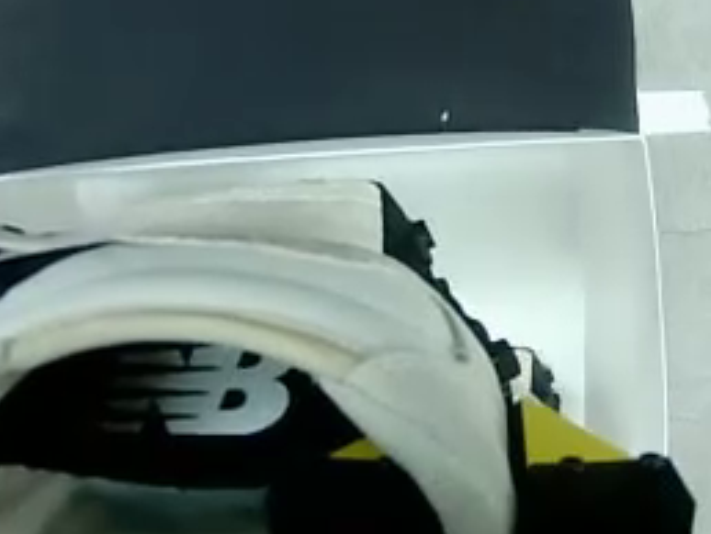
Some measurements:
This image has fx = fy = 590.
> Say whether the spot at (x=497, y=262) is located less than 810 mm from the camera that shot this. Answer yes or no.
yes
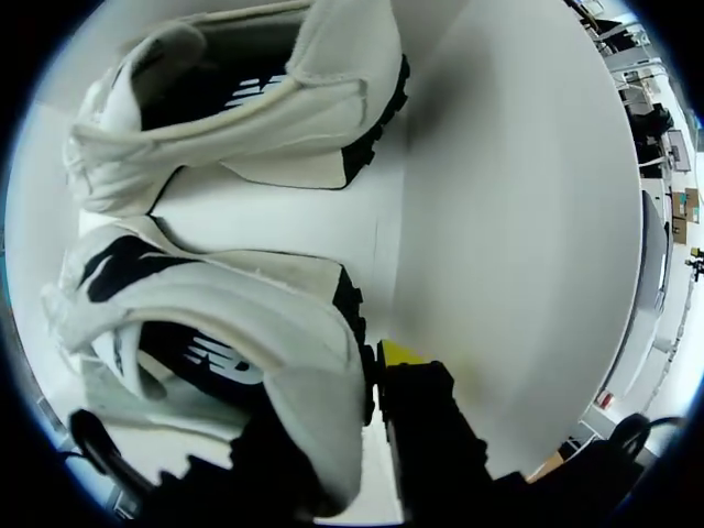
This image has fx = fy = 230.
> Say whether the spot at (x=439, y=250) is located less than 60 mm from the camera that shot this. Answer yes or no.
no
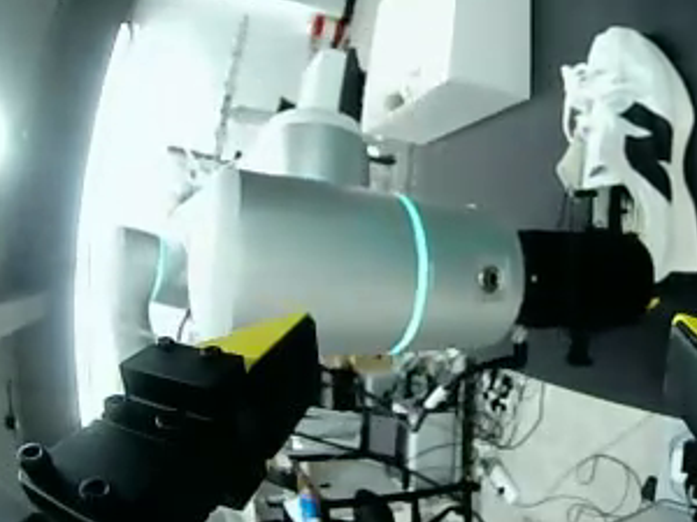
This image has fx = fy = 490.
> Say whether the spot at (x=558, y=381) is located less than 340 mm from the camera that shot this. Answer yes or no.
no
